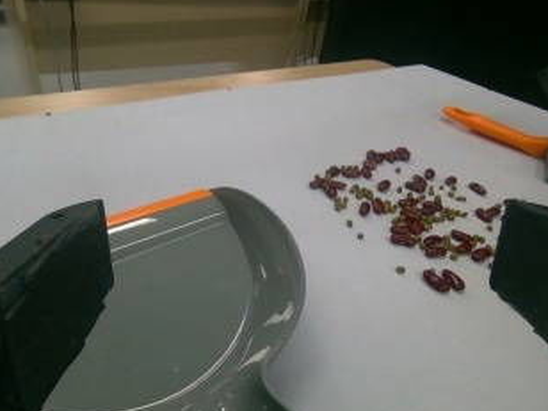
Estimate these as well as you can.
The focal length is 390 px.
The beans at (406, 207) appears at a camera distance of 29.7 cm.
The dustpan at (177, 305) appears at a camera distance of 19.3 cm.
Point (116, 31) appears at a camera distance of 135.4 cm.
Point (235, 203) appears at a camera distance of 25.0 cm.
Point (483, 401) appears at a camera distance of 17.6 cm.
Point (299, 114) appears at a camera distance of 42.5 cm.
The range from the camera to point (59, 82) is 135.3 cm.
